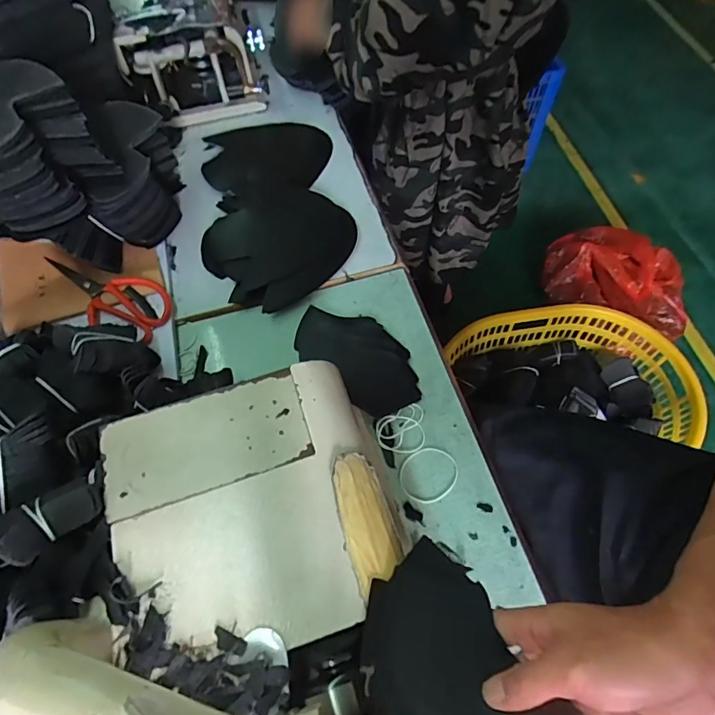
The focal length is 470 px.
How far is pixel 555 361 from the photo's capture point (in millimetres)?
1207

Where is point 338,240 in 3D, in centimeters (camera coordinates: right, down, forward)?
(-2.5, -15.9, 63.3)

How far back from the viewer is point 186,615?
0.347 meters

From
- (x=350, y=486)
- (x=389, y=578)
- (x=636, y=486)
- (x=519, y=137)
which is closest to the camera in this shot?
(x=389, y=578)

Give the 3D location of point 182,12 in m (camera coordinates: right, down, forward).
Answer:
(-0.271, -0.533, 0.721)

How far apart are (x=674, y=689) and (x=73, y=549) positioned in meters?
0.417

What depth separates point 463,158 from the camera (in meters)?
0.759

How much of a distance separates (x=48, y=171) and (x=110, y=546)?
1.340ft

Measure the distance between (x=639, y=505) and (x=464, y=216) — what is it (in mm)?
555

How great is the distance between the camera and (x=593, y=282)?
4.198 ft

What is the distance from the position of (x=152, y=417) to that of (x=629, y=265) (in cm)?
132.3

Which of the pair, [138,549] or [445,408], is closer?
[138,549]

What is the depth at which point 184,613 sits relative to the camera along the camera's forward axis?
34.8 cm

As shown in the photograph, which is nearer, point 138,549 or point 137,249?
point 138,549

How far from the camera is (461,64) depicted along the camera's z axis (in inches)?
23.44

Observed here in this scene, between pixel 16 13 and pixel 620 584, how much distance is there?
93.5 cm

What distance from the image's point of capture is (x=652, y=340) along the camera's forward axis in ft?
3.613

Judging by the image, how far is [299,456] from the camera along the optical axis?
0.401 meters

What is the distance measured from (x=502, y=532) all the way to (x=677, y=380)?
857mm

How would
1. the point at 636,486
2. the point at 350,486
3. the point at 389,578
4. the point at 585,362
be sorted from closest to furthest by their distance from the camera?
the point at 389,578 < the point at 350,486 < the point at 636,486 < the point at 585,362

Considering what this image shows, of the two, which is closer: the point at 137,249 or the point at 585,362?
the point at 137,249

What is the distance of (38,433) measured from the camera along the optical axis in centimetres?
41.1

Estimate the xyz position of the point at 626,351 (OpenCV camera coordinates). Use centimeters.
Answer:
(67.2, -1.6, 116.6)
